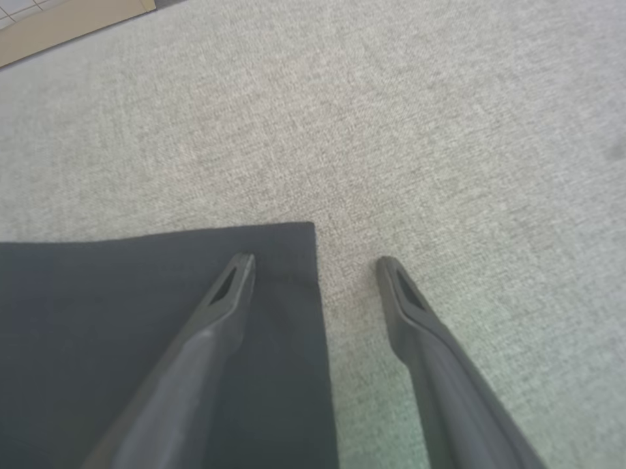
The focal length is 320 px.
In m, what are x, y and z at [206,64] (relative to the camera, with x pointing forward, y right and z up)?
(0.145, -0.049, 0.079)

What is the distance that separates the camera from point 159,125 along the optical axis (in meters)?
0.140

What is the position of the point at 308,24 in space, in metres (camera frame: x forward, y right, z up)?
(0.150, -0.002, 0.099)

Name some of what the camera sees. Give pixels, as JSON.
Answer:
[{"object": "black sleeve", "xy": [134, 325]}]

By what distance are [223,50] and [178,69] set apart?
22 mm

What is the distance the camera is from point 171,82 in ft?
0.471

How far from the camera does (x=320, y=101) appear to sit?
137mm

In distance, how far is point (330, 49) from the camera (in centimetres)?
14.6

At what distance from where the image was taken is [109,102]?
0.140 m

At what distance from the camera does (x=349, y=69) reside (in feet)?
0.470

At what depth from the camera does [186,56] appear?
5.75 inches

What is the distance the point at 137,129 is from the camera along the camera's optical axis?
13.9 cm
